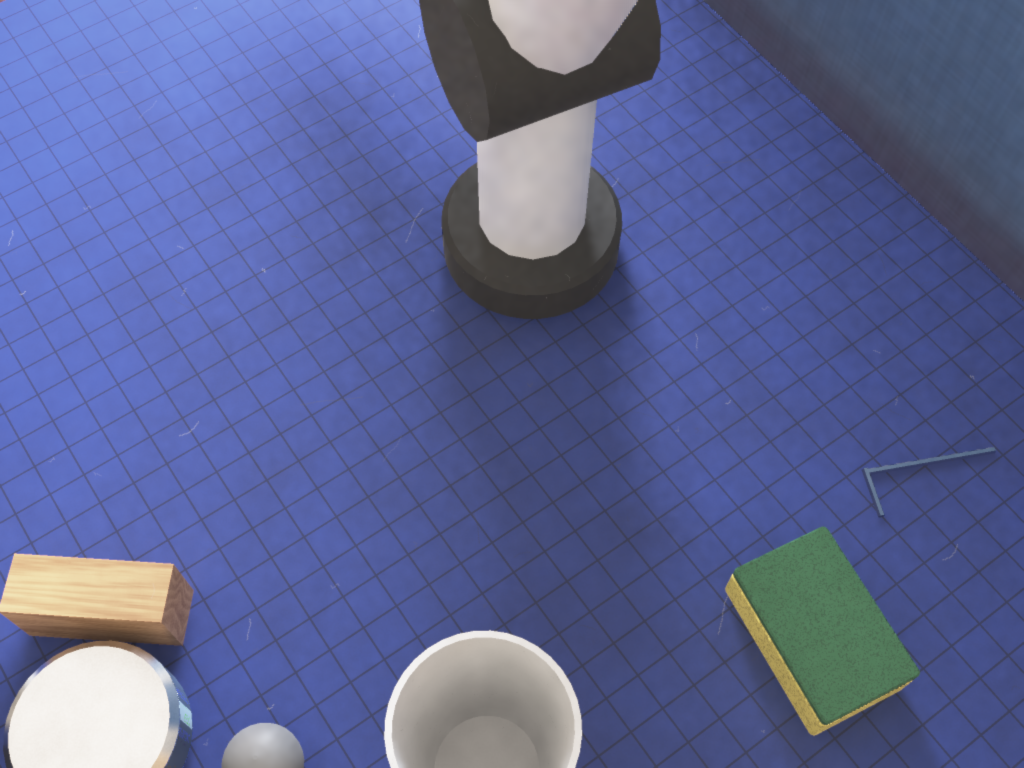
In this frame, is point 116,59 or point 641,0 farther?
point 116,59

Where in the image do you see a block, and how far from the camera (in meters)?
(97, 599), 0.586 meters

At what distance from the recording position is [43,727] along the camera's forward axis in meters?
0.56

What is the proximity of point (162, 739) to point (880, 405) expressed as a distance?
17.15 inches

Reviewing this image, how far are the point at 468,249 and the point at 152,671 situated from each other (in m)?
0.29

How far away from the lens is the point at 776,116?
790 millimetres

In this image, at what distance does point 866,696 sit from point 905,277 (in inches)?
10.95

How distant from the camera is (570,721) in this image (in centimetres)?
50.7

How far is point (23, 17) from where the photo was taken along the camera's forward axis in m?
0.83

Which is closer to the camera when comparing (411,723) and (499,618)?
(411,723)

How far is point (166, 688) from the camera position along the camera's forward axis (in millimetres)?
575

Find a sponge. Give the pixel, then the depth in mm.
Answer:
[820, 630], 592 mm

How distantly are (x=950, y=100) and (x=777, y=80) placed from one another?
11.8cm

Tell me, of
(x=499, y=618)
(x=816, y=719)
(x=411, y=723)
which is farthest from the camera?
(x=499, y=618)

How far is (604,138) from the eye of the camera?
2.562 ft

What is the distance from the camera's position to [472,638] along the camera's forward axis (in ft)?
1.69

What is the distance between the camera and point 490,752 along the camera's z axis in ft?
1.94

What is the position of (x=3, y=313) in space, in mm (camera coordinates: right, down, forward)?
(-312, -43, 715)

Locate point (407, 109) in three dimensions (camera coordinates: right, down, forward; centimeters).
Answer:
(-7.1, -18.6, 79.2)
